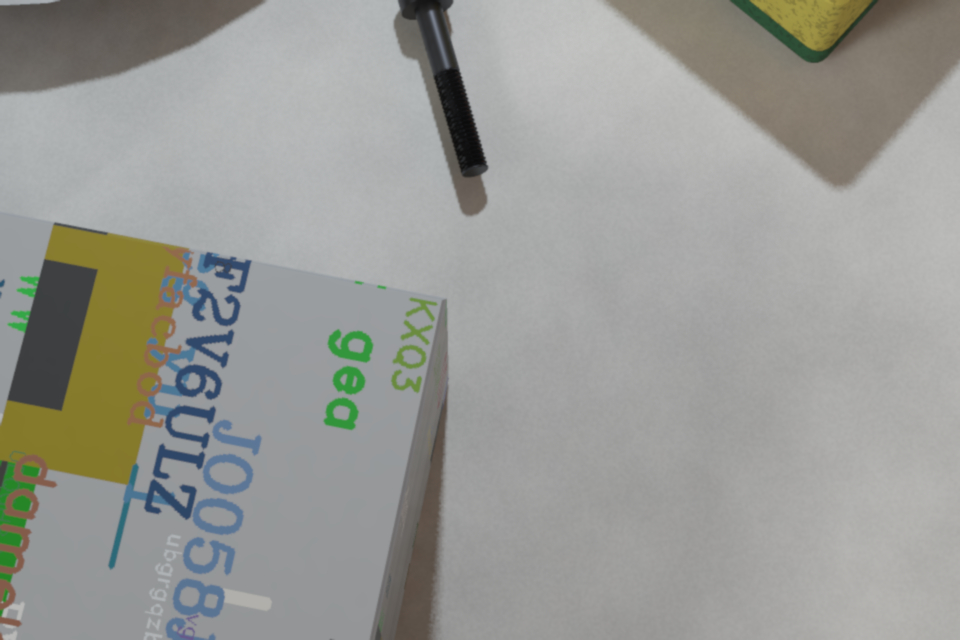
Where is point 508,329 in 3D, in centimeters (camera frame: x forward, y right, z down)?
(45.9, 0.6, 0.2)

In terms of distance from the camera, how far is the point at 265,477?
0.388m

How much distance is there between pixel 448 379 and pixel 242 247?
2.02 inches

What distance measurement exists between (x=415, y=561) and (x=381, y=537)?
6.2cm

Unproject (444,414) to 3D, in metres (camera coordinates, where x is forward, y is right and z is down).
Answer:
(0.454, -0.007, 0.019)

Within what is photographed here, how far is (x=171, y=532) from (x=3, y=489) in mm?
30

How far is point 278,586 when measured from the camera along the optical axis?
0.383 metres

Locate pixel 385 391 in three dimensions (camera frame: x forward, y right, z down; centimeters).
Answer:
(39.2, -1.6, 1.2)

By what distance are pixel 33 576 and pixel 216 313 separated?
2.18 inches

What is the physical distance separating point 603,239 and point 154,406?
115 mm

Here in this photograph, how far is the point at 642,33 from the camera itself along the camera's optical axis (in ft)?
1.564

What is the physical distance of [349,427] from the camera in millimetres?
391

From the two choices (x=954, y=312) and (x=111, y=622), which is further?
(x=954, y=312)

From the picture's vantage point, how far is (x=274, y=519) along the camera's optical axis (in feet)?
1.267

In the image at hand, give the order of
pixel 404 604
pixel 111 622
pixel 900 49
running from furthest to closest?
pixel 900 49 > pixel 404 604 > pixel 111 622

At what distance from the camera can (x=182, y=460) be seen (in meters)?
0.389

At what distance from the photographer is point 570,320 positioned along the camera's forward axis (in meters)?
0.460

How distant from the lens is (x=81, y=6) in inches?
18.79

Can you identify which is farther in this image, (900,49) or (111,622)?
(900,49)

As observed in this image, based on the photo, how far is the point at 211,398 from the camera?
1.285ft

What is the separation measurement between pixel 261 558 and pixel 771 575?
0.374 ft

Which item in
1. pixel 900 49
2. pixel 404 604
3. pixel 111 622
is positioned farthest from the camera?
pixel 900 49
